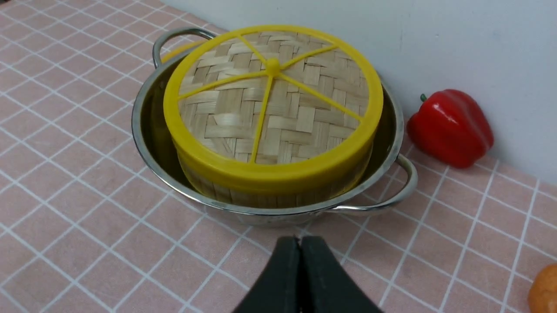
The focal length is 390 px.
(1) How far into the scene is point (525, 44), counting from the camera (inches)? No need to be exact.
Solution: 15
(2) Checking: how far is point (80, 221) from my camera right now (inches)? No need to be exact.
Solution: 16
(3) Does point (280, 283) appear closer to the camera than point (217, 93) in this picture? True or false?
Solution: True.
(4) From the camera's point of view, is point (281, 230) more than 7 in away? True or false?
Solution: True.
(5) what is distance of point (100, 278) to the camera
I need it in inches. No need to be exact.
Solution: 14
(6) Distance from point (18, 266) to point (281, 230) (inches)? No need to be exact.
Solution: 10
